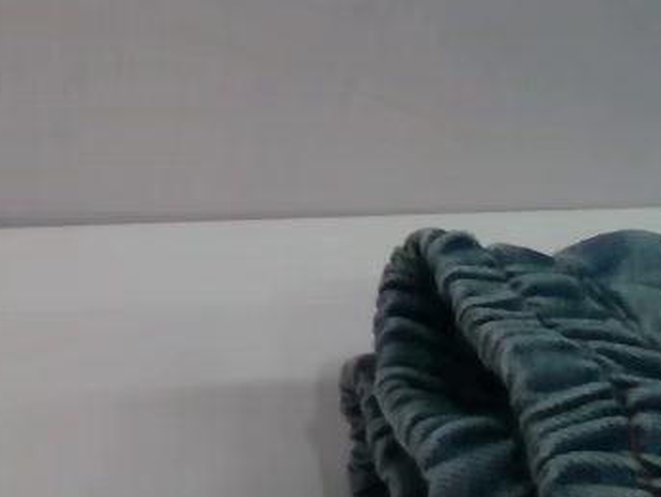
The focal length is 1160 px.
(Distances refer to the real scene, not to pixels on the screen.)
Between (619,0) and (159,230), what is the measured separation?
0.498ft

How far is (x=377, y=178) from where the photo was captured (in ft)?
1.172

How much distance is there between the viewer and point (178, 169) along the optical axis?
335 mm

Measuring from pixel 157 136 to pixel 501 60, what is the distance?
104mm

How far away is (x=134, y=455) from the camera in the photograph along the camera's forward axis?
0.266 m

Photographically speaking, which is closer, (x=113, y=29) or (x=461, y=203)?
(x=113, y=29)

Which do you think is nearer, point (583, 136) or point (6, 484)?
point (6, 484)

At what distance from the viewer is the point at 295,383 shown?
29.5cm

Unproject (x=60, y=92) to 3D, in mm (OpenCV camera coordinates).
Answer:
(-72, -42, 309)

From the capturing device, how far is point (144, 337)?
300mm

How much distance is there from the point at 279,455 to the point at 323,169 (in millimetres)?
105

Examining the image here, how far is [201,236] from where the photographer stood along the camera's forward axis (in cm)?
34.2

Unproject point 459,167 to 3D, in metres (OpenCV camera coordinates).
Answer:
(0.040, -0.025, 0.364)

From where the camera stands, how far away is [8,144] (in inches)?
12.39

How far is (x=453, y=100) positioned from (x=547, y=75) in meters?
0.030

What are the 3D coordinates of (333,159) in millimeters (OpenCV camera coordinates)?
(1, -27, 348)

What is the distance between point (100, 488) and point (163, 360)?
0.045 meters

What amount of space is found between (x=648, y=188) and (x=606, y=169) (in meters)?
0.021

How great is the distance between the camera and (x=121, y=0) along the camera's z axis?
0.298 m

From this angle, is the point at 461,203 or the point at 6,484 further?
the point at 461,203

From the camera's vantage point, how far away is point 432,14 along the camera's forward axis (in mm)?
327
